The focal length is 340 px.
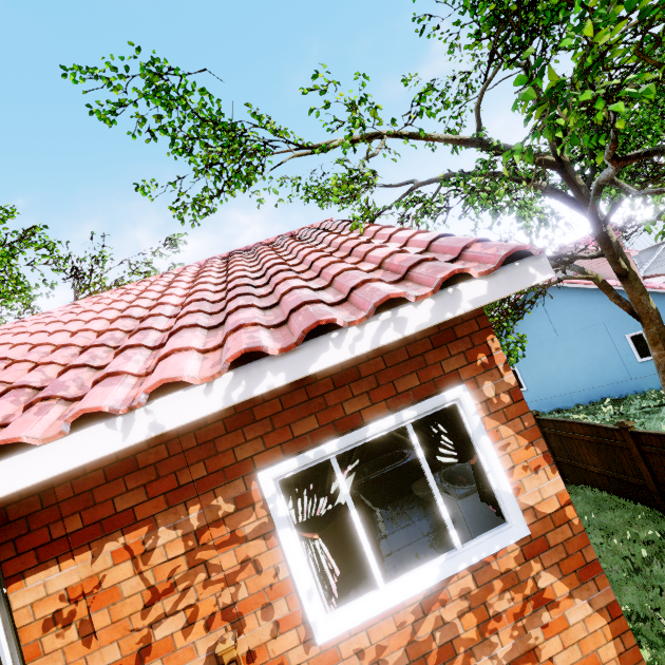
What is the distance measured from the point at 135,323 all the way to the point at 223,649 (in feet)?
11.3

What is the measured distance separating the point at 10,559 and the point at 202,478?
4.91 feet

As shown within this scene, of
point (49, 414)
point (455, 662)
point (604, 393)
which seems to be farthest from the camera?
point (604, 393)

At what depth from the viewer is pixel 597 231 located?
8.06m

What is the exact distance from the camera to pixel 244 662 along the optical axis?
8.64ft

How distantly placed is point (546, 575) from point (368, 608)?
1586 mm

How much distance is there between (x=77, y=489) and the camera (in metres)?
2.70

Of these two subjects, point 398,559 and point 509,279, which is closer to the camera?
point 509,279

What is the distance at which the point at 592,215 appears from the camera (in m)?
7.54

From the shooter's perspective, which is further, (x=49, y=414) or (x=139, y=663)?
(x=139, y=663)

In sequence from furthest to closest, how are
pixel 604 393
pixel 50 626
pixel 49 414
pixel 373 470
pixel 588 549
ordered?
pixel 604 393
pixel 373 470
pixel 588 549
pixel 50 626
pixel 49 414

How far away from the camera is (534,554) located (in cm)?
297

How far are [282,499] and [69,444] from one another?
5.23ft

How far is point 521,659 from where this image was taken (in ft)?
9.29

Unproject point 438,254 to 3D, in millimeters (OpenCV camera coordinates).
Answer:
(1044, -765, 3324)

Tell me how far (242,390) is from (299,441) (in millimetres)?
868

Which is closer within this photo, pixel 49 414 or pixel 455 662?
pixel 49 414

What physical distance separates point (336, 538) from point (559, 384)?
60.0ft

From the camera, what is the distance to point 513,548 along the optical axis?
2964mm

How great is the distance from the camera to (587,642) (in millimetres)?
2904

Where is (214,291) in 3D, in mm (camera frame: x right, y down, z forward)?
(-1592, -550, 4564)

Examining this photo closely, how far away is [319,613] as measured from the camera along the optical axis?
2728 mm

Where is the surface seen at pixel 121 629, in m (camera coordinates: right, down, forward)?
(-1.61, 2.27, 2.59)
